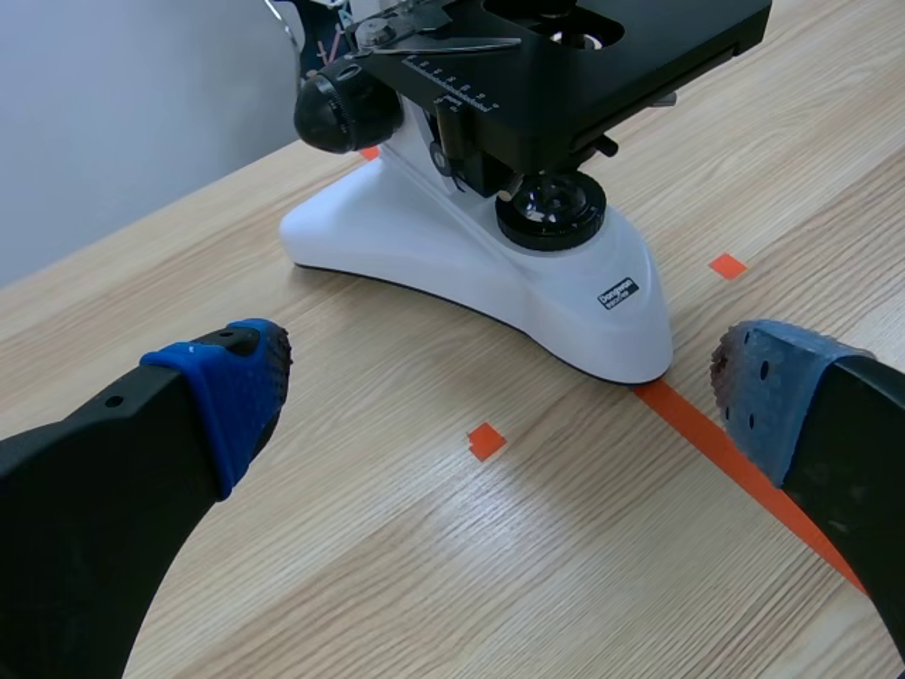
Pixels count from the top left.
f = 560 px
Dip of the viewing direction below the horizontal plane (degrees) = 52 deg
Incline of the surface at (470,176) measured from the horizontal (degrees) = 87 deg
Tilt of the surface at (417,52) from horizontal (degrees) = 7 deg
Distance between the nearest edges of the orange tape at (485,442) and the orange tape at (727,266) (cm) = 19.7 centimeters
